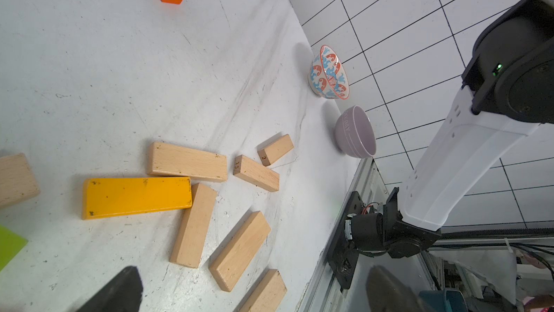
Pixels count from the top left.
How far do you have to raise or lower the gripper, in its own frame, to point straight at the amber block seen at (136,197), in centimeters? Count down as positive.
4.4
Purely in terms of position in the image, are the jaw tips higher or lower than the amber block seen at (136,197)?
lower
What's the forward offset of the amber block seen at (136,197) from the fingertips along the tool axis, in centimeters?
10.1
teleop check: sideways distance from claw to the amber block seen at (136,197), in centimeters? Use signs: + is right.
-9.7
